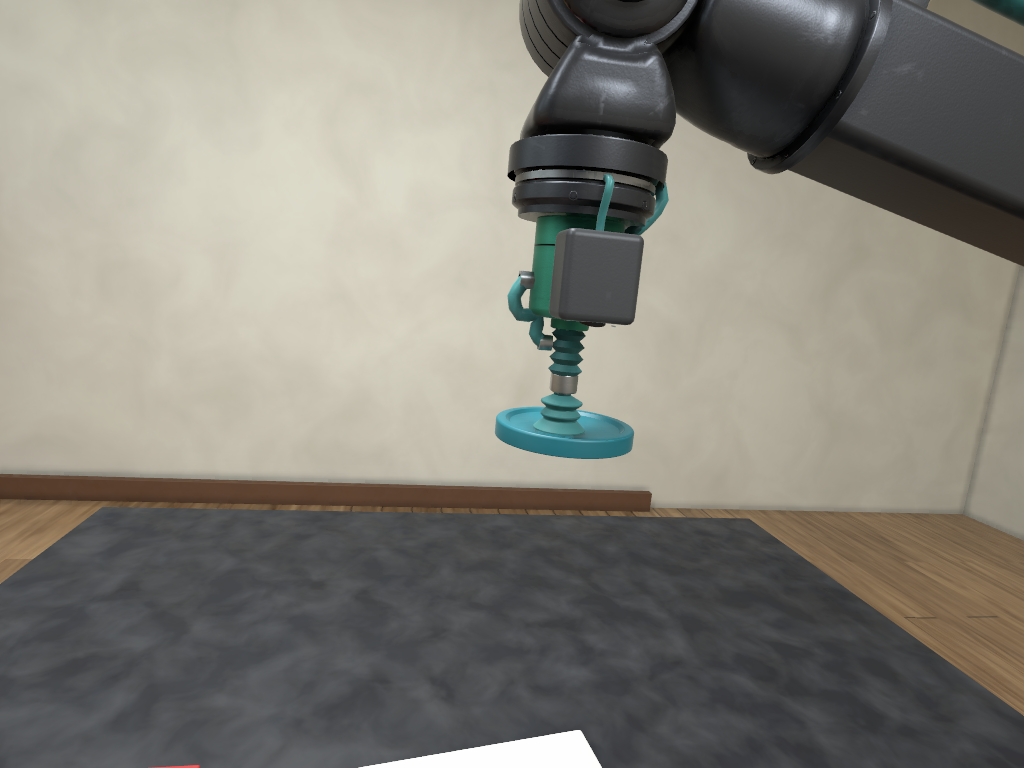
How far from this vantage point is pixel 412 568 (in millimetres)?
724

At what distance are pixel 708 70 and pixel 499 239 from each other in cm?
253.9

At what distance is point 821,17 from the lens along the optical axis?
226 millimetres

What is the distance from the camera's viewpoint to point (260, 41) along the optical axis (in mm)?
2404

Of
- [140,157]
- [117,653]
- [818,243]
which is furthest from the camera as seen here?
[818,243]

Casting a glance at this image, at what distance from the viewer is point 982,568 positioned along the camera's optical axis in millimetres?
2705

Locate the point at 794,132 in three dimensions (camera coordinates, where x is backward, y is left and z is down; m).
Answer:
(-0.250, -0.121, -0.108)

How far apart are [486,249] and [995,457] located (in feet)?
10.10

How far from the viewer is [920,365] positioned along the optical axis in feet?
10.57

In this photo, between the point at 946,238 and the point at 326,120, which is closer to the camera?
the point at 326,120

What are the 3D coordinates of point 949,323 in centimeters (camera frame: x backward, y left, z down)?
(-320.5, -240.3, -33.2)

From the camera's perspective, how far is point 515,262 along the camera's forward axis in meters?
2.74

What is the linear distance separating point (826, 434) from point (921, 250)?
1.09 meters

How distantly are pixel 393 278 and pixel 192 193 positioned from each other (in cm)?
89.2

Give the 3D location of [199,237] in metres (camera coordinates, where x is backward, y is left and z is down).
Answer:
(-2.497, 1.337, -0.627)

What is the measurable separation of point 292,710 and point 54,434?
2749 mm

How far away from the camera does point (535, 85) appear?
261.7 centimetres

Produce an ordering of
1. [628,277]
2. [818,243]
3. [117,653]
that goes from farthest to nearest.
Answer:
[818,243], [117,653], [628,277]

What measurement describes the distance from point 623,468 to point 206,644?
2637 mm

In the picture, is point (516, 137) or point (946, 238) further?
point (946, 238)

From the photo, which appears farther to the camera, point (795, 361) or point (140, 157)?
point (795, 361)

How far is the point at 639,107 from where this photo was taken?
9.01 inches

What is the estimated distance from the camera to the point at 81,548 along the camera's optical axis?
2.295ft
